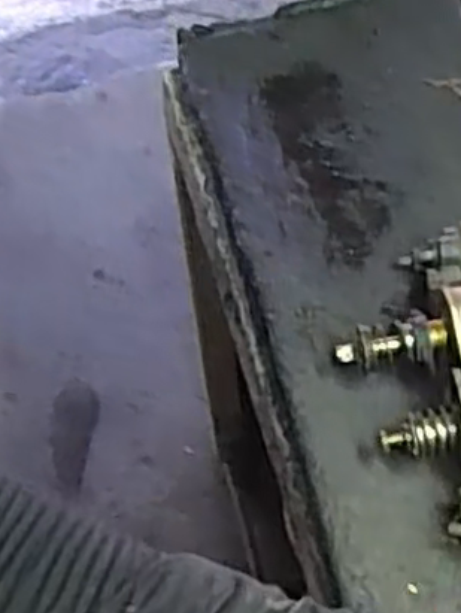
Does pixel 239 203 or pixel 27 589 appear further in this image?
pixel 239 203

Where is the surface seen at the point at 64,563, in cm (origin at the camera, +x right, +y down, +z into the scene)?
(-6.9, 10.9, 43.3)

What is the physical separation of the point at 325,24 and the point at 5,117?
4.487 feet

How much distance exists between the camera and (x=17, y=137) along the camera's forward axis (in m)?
2.120

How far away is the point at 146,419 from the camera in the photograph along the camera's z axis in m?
1.713

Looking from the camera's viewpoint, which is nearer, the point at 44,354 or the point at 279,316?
the point at 279,316

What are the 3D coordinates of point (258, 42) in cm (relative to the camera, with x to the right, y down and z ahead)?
(2.7, -25.2, 94.2)

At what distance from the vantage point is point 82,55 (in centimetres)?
275.4

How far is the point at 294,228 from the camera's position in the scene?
82.6 cm

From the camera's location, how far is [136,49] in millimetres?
2683

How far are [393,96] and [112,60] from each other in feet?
6.217

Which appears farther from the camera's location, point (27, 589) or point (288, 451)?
point (288, 451)

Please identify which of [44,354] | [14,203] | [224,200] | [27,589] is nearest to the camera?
[27,589]

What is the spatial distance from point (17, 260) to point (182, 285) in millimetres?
335

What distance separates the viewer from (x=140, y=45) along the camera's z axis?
271.0cm

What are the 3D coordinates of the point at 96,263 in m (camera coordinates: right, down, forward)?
(-0.252, -0.083, 1.917)

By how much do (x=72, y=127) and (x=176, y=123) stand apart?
126.2 centimetres

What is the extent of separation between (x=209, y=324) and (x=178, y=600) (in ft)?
2.818

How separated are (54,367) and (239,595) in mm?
1357

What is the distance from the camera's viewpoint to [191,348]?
1.742 metres

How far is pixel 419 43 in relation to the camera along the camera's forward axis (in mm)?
934

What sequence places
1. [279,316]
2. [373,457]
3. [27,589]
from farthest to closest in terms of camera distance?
1. [279,316]
2. [373,457]
3. [27,589]

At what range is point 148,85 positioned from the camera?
7.365ft
